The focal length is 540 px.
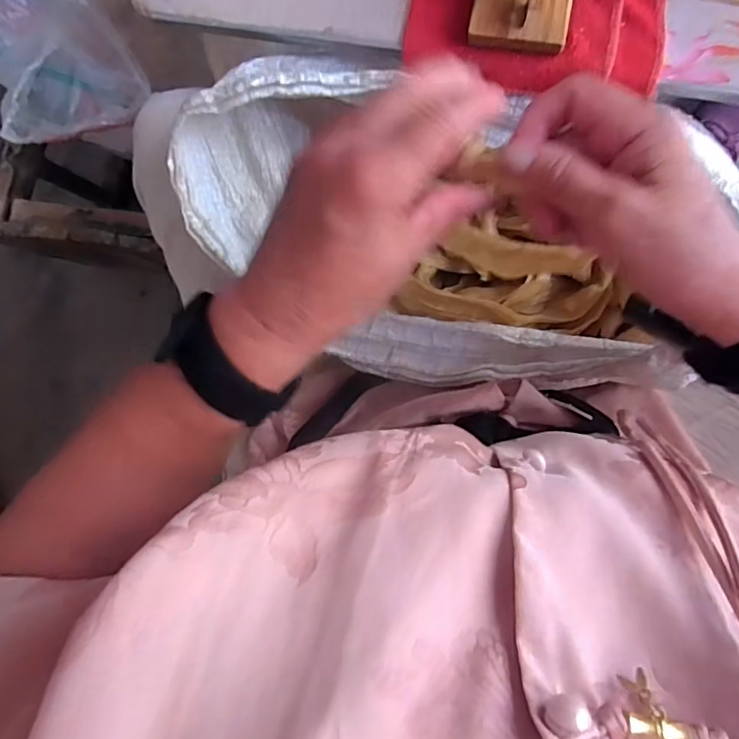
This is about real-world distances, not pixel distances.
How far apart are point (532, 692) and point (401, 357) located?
238 mm

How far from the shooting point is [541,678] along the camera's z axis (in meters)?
0.169

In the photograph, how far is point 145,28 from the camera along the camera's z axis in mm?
560

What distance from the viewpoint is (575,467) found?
236 millimetres

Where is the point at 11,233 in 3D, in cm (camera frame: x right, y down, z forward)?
(-42.6, -17.1, 67.9)

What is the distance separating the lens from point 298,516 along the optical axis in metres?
0.205

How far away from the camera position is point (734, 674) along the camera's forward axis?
0.569 ft

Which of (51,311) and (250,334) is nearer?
(250,334)

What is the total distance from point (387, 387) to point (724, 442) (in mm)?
256

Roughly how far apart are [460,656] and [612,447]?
11.7 cm

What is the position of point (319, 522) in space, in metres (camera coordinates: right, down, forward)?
(-0.016, 0.053, 0.206)

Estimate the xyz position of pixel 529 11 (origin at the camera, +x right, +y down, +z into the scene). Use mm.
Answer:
(100, -221, 304)

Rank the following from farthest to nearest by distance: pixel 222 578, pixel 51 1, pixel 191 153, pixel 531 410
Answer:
pixel 51 1 > pixel 191 153 > pixel 531 410 > pixel 222 578

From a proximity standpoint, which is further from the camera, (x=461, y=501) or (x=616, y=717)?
(x=461, y=501)

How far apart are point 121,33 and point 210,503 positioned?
581mm

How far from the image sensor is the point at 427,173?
0.216m

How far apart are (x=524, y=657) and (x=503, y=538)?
0.129 feet

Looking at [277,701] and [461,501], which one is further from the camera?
[461,501]

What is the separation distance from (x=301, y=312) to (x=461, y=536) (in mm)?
110

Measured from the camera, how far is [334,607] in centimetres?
18.0

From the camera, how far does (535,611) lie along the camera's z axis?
18.0cm

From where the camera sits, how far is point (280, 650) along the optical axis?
0.173 m

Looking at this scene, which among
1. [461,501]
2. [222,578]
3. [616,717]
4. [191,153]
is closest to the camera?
[616,717]
